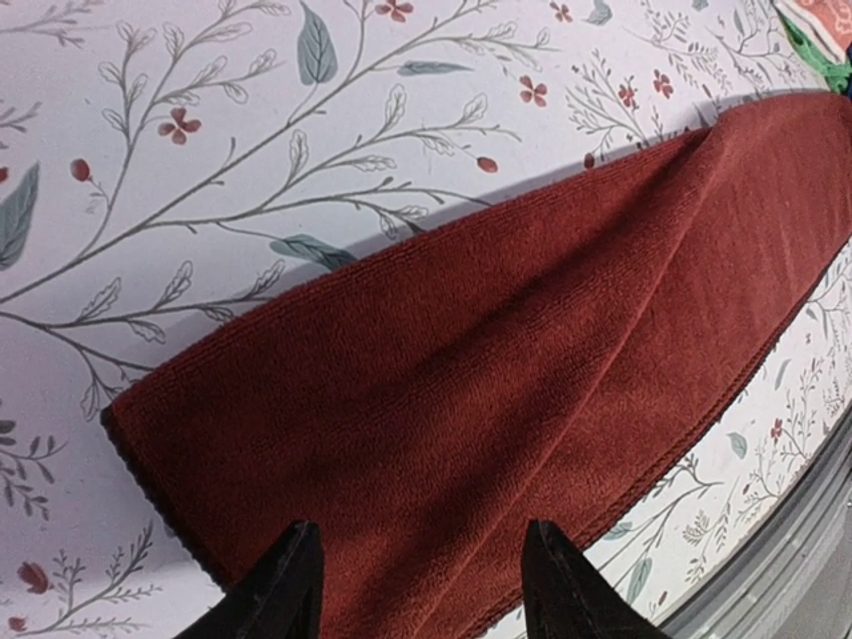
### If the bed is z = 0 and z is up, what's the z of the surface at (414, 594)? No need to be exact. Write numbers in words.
zero millimetres

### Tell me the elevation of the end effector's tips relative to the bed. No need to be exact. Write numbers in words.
forty-two millimetres

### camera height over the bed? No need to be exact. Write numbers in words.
one hundred thirty-one millimetres

